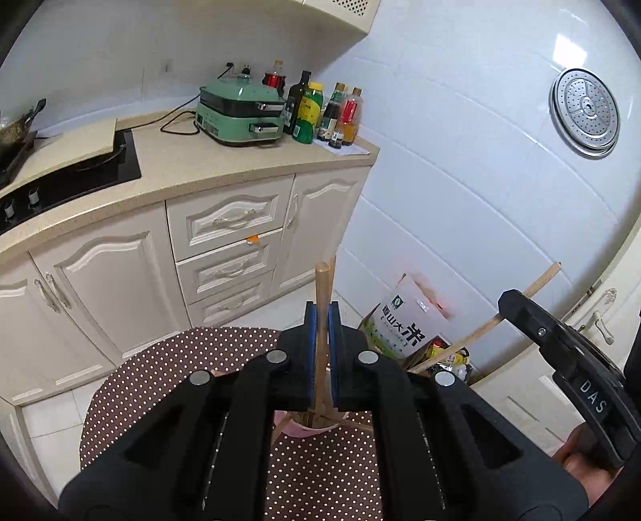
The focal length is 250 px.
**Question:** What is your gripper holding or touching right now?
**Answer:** It is holding a light wooden stick, like a chopstick, between its fingertips.

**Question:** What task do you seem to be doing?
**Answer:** Handling wooden sticks in a pink cup

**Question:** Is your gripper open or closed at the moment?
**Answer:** Nearly closed, around a wooden stick

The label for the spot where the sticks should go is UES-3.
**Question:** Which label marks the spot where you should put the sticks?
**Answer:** The sticks should go to the spot labelled UES-3.

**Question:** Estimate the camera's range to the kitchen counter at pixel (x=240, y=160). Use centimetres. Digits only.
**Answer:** 63.1

